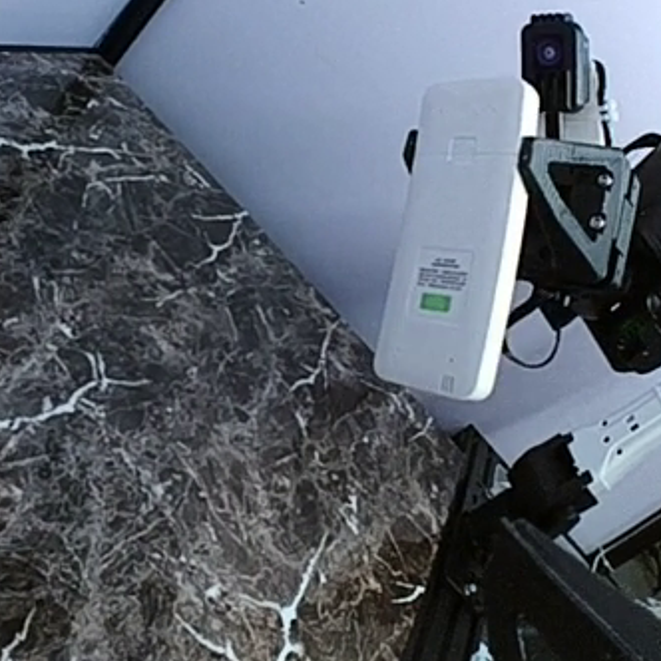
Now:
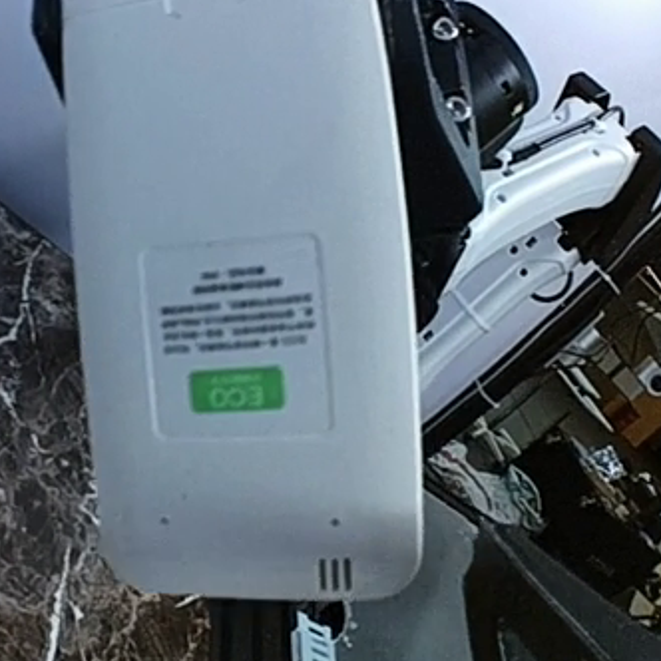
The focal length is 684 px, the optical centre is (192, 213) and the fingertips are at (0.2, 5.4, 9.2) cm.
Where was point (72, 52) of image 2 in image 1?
[415, 170]
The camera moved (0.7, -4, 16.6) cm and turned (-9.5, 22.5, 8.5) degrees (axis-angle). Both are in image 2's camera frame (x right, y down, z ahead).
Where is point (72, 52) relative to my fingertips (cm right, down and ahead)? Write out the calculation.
In image 1: (415, 170)
Lens distortion: too large to triangulate
Depth ≈ 11.4 cm
Right of the camera ≈ -2.1 cm
Down from the camera ≈ -2.8 cm
From the fingertips = (right, down, depth) − fingertips = (-2.1, -2.8, 11.4) − (0.2, 5.4, 9.2) = (-2.3, -8.2, 2.2) cm
Would closing now pinch that exact spot? no
